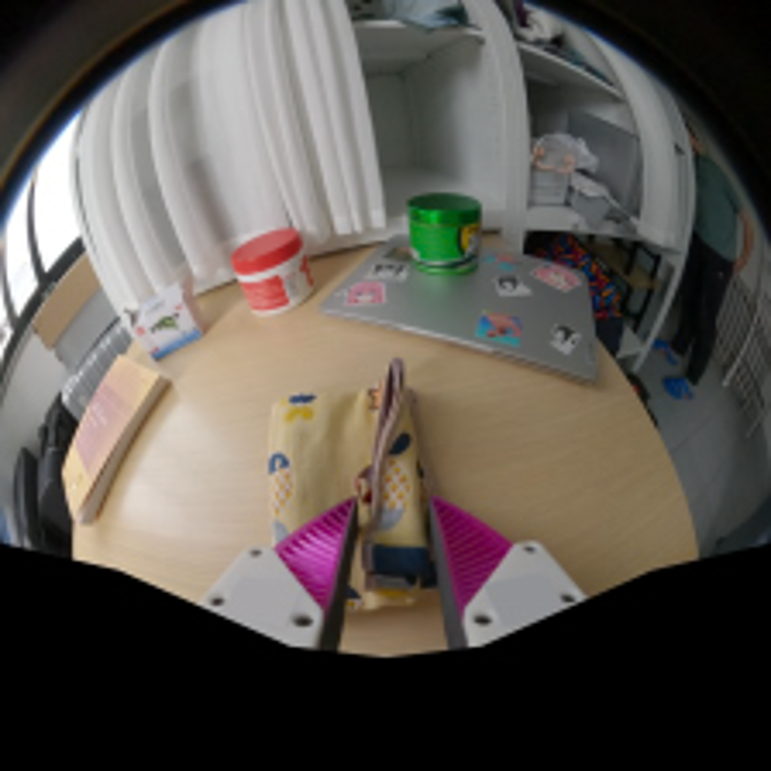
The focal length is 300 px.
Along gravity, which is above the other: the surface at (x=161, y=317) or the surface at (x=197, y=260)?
the surface at (x=197, y=260)

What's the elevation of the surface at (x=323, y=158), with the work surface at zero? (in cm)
about 17.2cm

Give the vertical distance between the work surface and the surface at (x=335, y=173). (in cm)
about 14.6cm

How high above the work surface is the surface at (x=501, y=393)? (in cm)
about 0.0cm

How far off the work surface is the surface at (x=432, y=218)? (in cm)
about 9.0cm

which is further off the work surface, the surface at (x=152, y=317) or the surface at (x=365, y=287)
the surface at (x=152, y=317)

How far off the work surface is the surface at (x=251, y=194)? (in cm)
about 14.6cm

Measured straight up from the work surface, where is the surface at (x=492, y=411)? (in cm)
about 0.0cm

